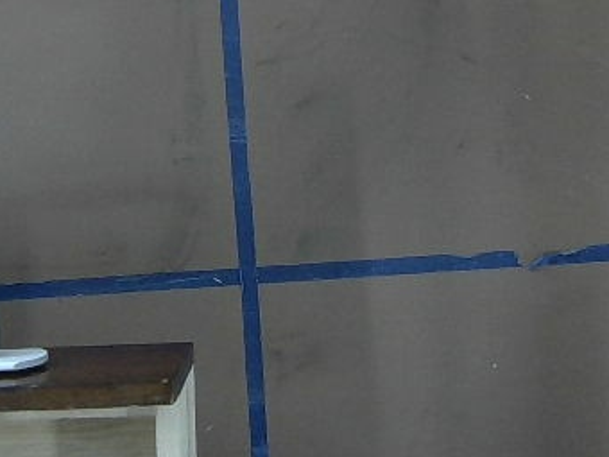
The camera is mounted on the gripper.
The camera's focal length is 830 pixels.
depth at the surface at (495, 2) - 45.4 cm.
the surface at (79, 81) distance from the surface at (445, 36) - 20.5 cm.
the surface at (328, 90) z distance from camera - 45.9 cm.
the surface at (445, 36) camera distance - 45.7 cm.
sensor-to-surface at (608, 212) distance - 47.5 cm.
